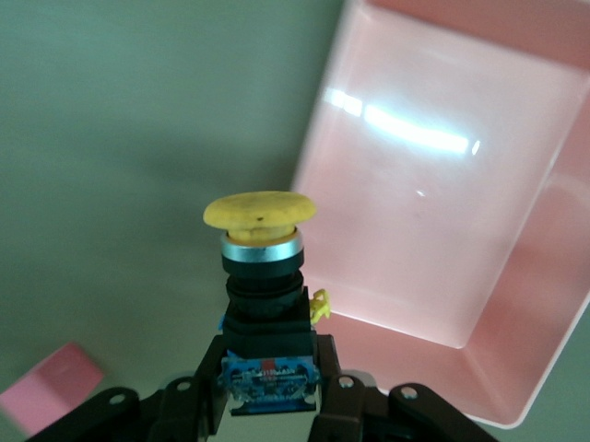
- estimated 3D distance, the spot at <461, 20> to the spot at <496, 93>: 77 mm
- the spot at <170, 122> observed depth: 352 mm
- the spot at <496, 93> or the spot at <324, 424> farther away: the spot at <496, 93>
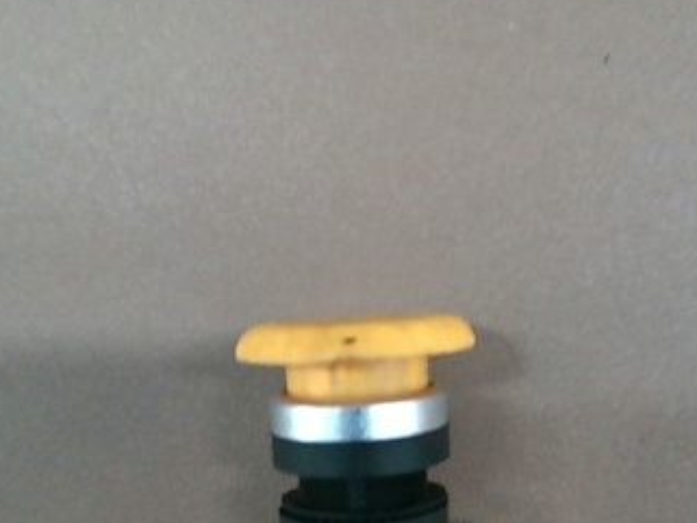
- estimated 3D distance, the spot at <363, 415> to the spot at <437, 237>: 44 mm
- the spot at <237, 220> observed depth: 165 mm
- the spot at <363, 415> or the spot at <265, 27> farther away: the spot at <265, 27>
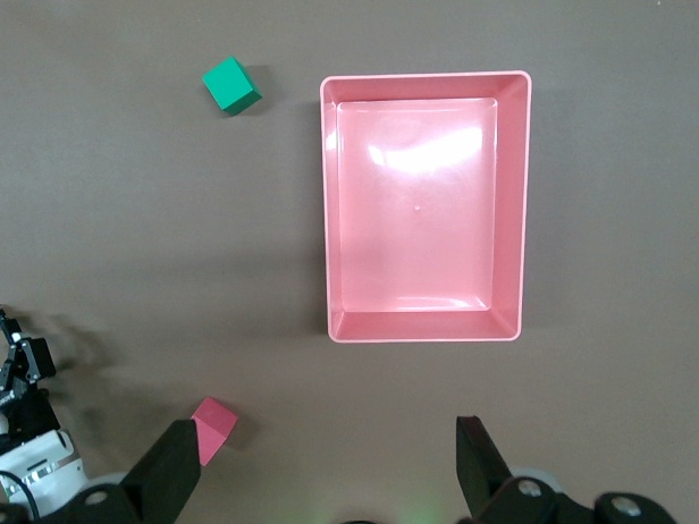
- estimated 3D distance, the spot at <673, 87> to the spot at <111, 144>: 775 mm
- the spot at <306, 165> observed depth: 619 mm
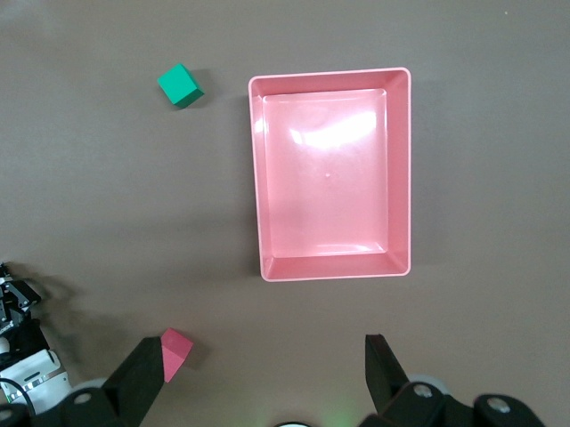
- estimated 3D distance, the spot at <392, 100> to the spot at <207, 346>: 581 mm
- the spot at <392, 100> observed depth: 576 mm
